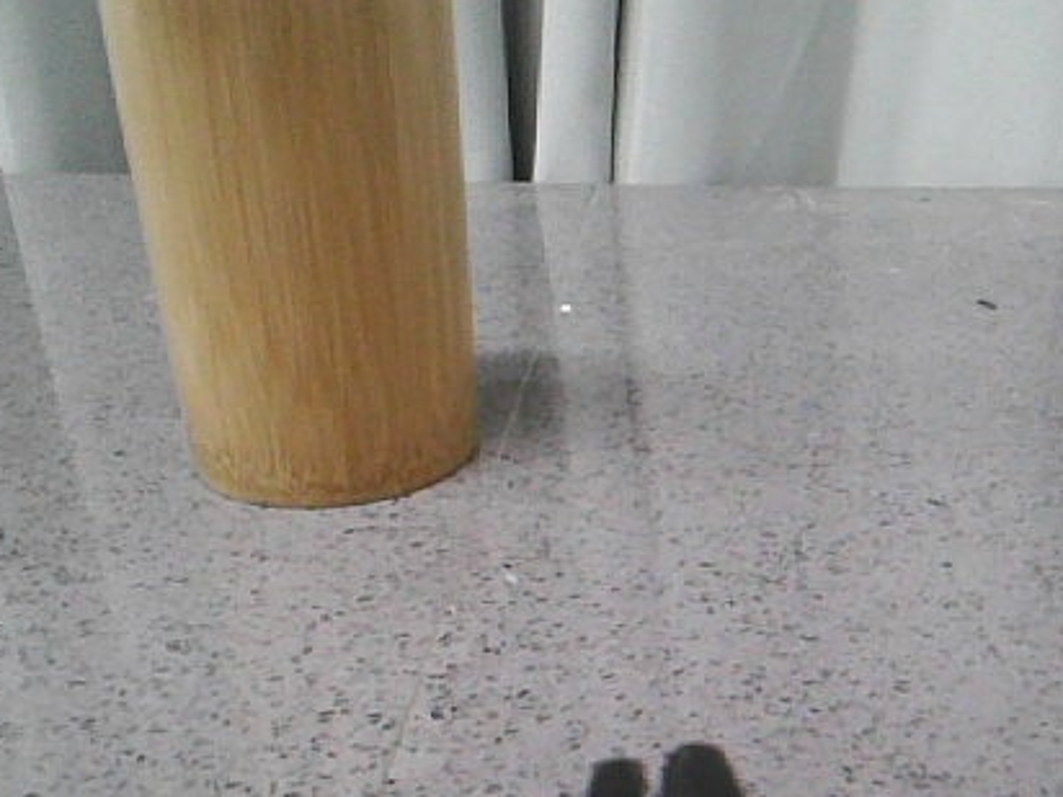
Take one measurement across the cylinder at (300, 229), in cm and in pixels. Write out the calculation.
Actual span ≈ 7.9 cm
Opposite edges: (145, 243), (466, 216)
Apparent span = √((466 - 145)² + (243 - 216)²) = 322 px
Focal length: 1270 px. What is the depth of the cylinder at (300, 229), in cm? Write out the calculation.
Distance from the camera = focal length · actual span / apparent span = 1270 · 7.9 / 322 = 31.2 cm
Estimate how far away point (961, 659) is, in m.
0.28
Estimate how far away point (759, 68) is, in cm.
65.6
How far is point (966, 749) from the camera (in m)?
0.25
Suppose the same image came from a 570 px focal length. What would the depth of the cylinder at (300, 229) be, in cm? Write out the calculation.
Distance from the camera = focal length · actual span / apparent span = 570 · 7.9 / 322 = 14.0 cm
